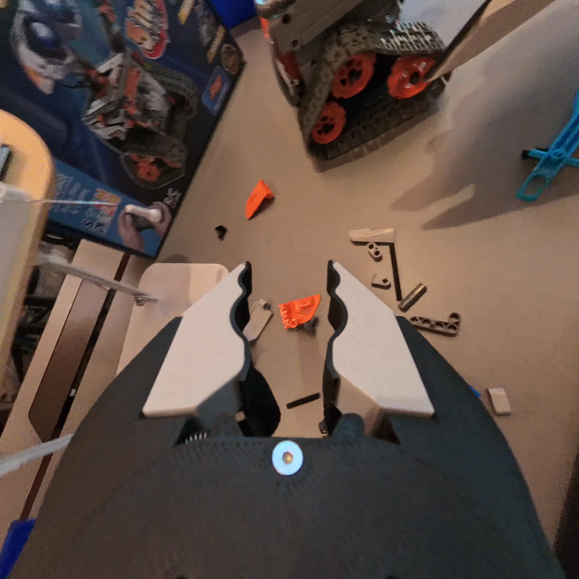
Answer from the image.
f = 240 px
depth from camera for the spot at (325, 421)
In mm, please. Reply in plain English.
199 millimetres from the camera.
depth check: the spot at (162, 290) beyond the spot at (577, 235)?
Yes
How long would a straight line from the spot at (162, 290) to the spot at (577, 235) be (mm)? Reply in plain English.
I get 394 millimetres.
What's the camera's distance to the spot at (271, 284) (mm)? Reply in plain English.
I'd estimate 254 millimetres.
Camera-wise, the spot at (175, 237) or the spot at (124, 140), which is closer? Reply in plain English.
The spot at (124, 140) is closer to the camera.
